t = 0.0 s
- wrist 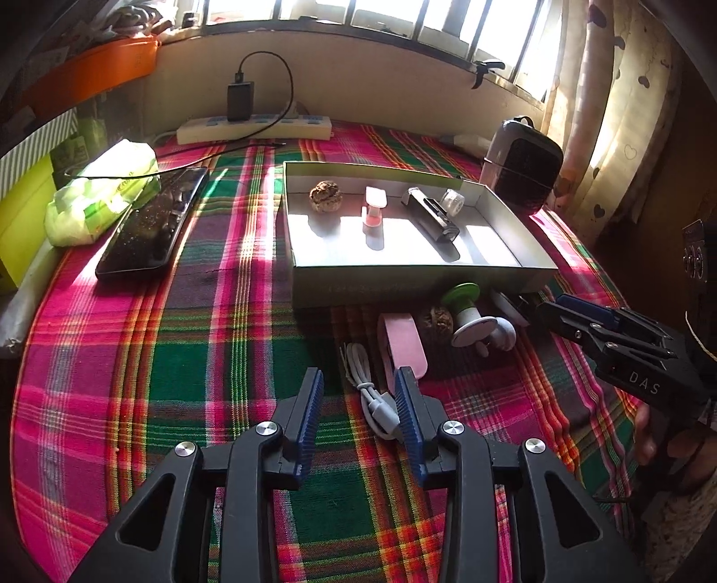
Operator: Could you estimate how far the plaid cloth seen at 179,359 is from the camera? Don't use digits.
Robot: Five inches
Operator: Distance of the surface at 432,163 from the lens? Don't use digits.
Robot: Sixteen inches
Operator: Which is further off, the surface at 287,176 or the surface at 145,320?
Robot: The surface at 287,176
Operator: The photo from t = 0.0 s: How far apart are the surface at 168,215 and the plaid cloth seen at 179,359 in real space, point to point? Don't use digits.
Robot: Five inches
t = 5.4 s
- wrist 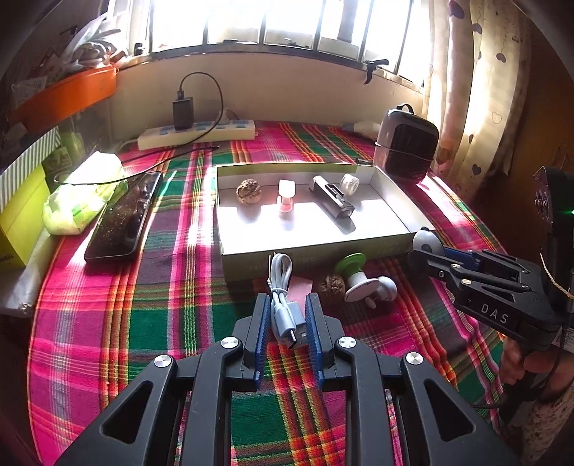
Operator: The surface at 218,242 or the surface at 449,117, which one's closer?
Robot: The surface at 218,242
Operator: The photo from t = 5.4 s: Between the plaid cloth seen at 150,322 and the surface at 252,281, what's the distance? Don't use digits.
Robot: Four inches
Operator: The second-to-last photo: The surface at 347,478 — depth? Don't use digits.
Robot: Five inches
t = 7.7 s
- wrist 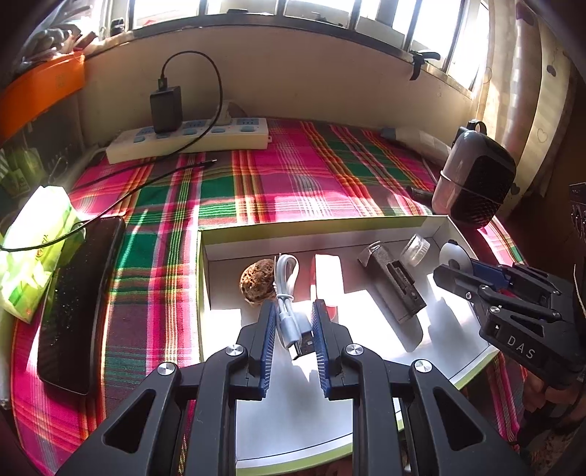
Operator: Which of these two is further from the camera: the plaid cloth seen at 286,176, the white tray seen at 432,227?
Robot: The plaid cloth
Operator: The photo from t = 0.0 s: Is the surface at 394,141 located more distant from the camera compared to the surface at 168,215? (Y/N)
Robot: Y
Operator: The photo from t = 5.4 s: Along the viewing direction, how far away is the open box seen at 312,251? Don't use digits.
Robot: Seven inches
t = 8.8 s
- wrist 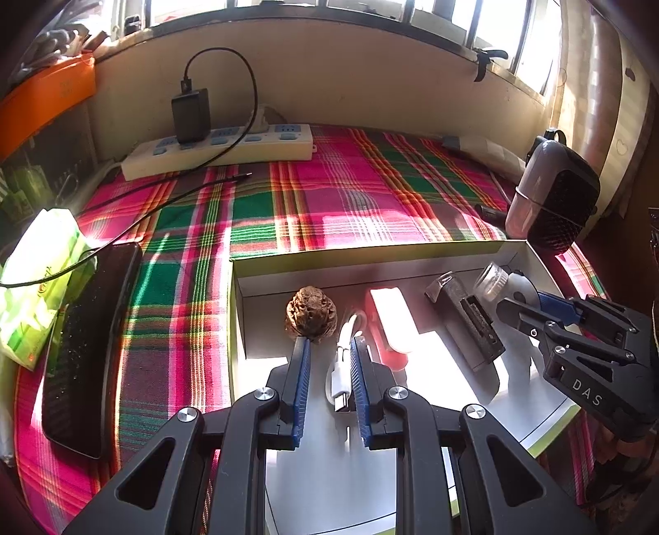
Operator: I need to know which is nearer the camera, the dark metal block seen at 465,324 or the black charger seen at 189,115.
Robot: The dark metal block
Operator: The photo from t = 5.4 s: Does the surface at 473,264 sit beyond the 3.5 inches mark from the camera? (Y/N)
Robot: Y
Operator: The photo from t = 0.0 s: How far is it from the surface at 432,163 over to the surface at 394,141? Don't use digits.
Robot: Four inches
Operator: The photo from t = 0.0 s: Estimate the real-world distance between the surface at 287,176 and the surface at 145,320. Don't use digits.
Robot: Seven inches
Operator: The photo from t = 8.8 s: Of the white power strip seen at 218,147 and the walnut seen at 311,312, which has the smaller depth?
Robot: The walnut
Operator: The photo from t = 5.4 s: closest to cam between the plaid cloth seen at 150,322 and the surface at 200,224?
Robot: The plaid cloth seen at 150,322
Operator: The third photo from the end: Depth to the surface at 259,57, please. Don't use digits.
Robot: Fifteen inches
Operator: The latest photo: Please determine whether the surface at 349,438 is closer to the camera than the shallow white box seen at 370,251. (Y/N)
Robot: Y
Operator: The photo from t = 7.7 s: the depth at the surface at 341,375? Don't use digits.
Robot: Three inches
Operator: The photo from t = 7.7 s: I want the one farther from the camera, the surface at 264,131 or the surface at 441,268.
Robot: The surface at 264,131
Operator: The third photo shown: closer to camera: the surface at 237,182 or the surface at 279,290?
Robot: The surface at 279,290
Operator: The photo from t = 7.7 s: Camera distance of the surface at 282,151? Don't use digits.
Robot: Twelve inches
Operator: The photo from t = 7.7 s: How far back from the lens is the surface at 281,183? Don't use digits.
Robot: Ten inches
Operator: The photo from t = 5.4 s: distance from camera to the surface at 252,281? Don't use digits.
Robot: Seven inches
